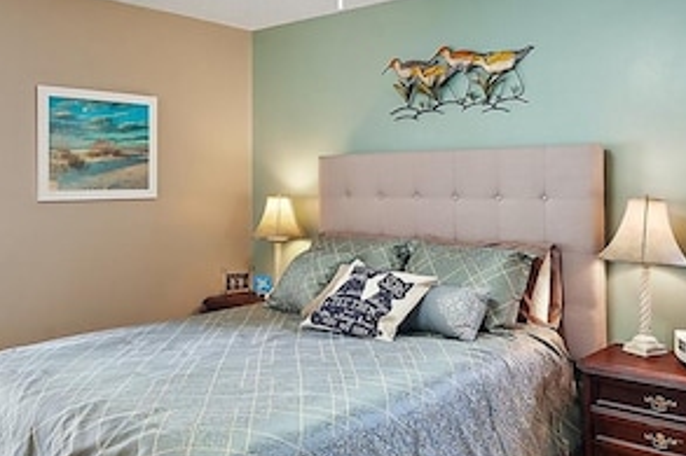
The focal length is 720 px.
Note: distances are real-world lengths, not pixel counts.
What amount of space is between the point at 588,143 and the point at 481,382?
141cm

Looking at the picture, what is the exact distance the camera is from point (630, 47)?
3272mm

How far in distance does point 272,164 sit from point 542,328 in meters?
2.33

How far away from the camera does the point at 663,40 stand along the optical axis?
10.4 ft

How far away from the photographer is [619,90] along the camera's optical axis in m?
3.32

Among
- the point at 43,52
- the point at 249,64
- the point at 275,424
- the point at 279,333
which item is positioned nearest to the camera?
the point at 275,424

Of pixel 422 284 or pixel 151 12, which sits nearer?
pixel 422 284

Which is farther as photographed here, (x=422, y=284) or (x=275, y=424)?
(x=422, y=284)

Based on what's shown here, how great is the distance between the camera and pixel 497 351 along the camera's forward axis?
287cm

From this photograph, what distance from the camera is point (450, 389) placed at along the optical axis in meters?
2.49

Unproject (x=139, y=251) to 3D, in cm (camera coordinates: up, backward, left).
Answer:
(-14, -438, 123)

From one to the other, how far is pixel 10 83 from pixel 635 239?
3.16 meters

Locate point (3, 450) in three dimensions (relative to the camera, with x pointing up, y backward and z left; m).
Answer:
(-0.70, -2.32, 1.07)

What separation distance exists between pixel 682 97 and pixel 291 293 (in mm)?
2047

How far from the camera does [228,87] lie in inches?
190

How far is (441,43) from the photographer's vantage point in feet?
12.9

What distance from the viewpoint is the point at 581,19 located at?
341cm

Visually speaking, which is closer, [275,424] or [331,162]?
[275,424]

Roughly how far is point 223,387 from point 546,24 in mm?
2403

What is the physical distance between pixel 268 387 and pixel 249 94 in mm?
3064

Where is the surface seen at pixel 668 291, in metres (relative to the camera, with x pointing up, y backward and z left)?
(-0.28, -3.21, -1.46)

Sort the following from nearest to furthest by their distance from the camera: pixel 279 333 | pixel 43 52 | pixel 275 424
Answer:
pixel 275 424, pixel 279 333, pixel 43 52

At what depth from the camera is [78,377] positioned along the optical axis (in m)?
2.42
